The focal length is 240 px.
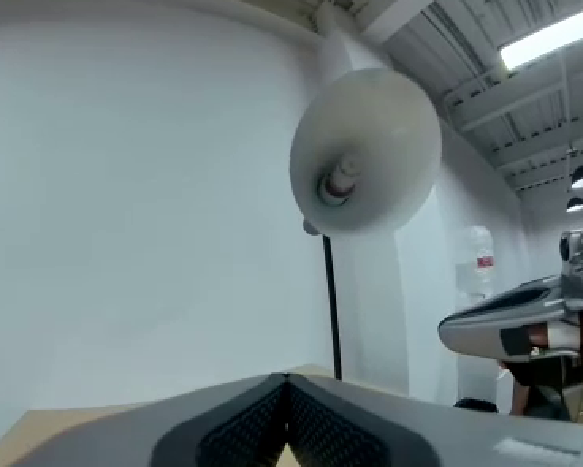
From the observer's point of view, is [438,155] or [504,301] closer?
[504,301]

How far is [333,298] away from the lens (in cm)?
35.9

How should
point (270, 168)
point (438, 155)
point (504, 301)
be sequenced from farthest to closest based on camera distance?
point (270, 168)
point (438, 155)
point (504, 301)

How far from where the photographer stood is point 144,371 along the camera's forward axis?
0.590 m

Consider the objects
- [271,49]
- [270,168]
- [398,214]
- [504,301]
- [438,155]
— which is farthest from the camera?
[271,49]

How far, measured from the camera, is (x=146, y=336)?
2.043 feet

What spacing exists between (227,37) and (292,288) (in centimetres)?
135.2

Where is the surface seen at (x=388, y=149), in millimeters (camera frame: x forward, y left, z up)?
(223, -95, 84)

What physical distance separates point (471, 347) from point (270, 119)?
116.5 centimetres

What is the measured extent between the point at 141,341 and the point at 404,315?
96.9 cm

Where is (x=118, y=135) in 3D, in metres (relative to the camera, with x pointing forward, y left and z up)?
(0.714, 0.610, 0.363)

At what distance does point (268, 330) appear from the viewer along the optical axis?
84.2 cm

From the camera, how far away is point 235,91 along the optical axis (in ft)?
3.367

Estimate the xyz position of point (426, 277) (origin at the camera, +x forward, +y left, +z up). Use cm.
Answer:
(104.3, -64.8, -20.2)

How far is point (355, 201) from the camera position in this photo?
0.905ft

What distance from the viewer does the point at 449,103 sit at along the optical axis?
2.730 m

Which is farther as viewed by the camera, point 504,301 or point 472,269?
point 472,269

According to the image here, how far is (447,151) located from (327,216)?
9.409 ft

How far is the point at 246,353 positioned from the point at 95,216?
686 mm

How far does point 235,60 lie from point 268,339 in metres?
1.320

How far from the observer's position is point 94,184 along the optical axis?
64.2cm

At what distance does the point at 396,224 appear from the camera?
0.236 m

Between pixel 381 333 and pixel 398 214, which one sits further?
pixel 381 333
